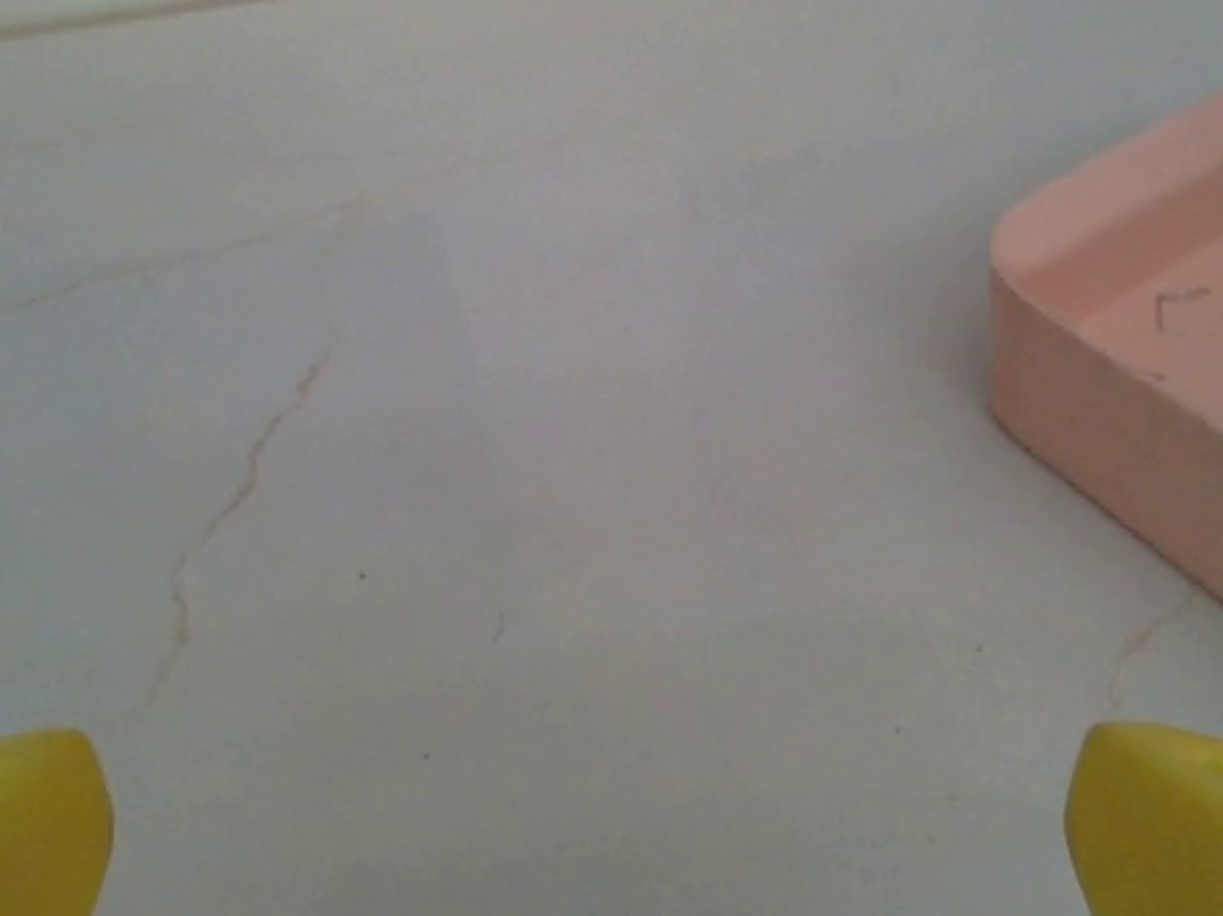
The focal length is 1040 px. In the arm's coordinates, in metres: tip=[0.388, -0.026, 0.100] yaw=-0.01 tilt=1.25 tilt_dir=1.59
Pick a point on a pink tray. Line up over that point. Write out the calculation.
Pink tray: at (1187, 454)
Going straight down, the gripper lands: below the image
Gap right in the image ~ 0.099 m
Gap up in the image ~ 0.077 m
Image right, in the arm's axes = (cos(yaw), sin(yaw)) = (cos(-0.01), sin(-0.01)) = (1.000, -0.010)
Image up, in the arm's axes = (-sin(yaw), cos(yaw)) = (0.010, 1.000)
Move = gap right * image right + gap up * image up = 0.099 * (1.000, -0.010) + 0.077 * (0.010, 1.000) = (0.100, 0.076) m
New position = tip + move = (0.388, -0.026) + (0.100, 0.076) = (0.488, 0.050) m
Distance to move = sqrt(0.100**2 + 0.076**2) = 0.126 m
Lined up before the move (within 0.02 m)? 0.126 >= 0.02, so no
